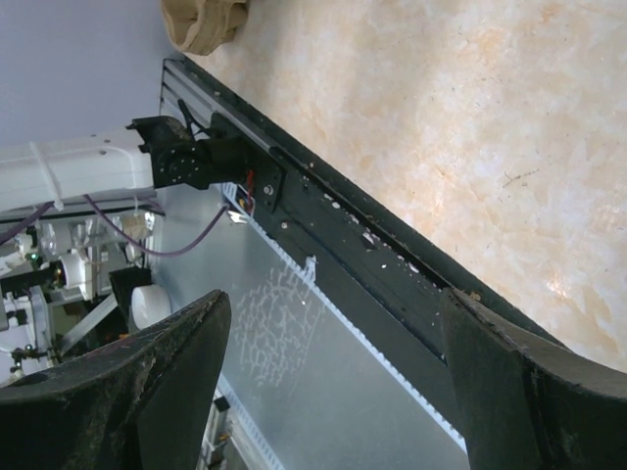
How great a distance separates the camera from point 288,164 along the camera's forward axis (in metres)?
0.557

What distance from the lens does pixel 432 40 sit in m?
0.365

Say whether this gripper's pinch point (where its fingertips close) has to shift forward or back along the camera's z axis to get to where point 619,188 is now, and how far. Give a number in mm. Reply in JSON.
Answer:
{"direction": "forward", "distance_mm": 123}

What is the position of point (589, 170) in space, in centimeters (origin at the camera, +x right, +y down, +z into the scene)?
(19.5, -4.5, 28.4)

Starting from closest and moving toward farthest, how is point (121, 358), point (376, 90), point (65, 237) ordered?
1. point (121, 358)
2. point (376, 90)
3. point (65, 237)

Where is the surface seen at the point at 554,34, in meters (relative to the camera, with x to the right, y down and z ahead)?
(0.172, -0.143, 0.288)

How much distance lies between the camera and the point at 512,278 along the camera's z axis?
0.342m

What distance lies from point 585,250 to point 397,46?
0.805ft

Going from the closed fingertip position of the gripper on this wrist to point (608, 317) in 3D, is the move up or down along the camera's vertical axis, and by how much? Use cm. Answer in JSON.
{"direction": "down", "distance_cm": 3.9}

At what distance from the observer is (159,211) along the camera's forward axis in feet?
3.026

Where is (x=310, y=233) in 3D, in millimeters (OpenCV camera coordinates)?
(-3, -2, 540)

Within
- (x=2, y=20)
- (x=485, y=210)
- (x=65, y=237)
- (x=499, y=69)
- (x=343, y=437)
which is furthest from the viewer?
(x=65, y=237)

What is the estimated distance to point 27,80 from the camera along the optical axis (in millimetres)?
694

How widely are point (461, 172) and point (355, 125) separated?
14.0 cm

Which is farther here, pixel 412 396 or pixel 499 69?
pixel 412 396

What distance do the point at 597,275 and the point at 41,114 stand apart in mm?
820

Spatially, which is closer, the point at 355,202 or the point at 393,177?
the point at 393,177

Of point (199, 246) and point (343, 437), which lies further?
point (199, 246)

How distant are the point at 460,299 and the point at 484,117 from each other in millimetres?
259

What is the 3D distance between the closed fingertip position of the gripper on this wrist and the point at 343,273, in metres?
0.353

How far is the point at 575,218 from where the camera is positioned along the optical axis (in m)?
0.296

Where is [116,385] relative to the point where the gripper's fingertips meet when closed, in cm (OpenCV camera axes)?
(-4.3, 0.5, -7.2)

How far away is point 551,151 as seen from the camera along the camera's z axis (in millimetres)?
302

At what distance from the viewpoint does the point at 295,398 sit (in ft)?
2.063

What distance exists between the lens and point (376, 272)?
463mm

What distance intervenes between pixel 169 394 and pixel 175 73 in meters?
0.772

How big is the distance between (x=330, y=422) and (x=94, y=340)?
2.880m
